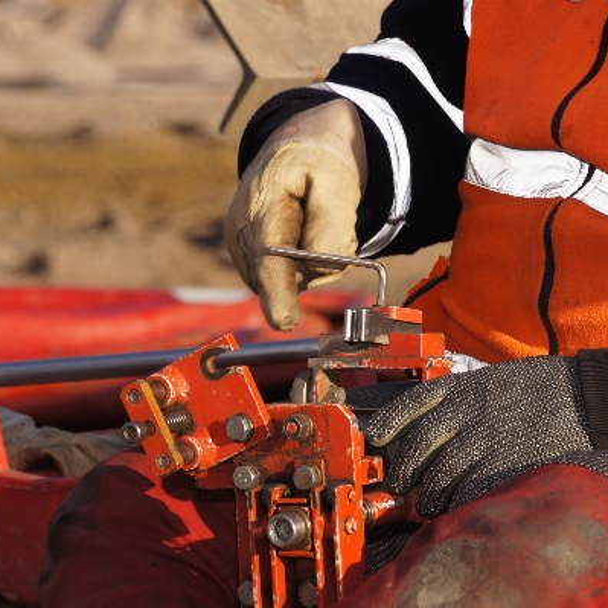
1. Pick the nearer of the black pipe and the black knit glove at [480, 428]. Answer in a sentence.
The black knit glove is nearer the lens.
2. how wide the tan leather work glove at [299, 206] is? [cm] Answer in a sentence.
It's about 10 cm across.
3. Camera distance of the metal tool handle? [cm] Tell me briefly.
About 151 cm.
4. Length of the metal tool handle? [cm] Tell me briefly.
Somewhere around 9 cm.
